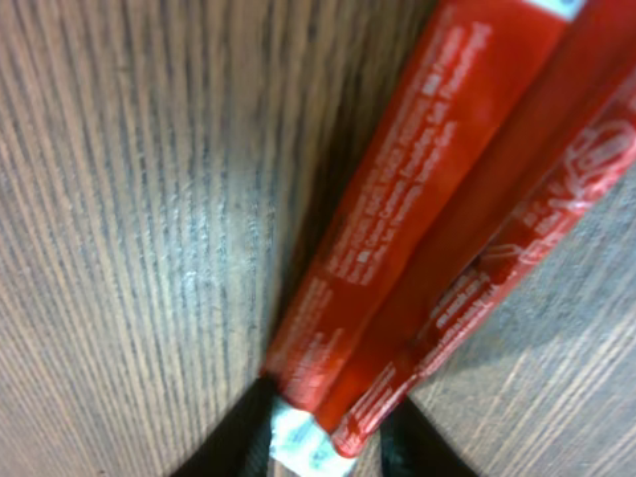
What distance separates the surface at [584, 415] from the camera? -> The camera is 9.7 centimetres from the surface at [584, 415].
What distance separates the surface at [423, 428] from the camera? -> The camera is 6.7 centimetres from the surface at [423, 428].
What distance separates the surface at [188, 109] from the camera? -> The camera is 6.5 centimetres from the surface at [188, 109].
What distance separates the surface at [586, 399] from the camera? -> The camera is 9.3 centimetres from the surface at [586, 399].
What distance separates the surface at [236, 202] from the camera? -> The camera is 7.3 centimetres from the surface at [236, 202].
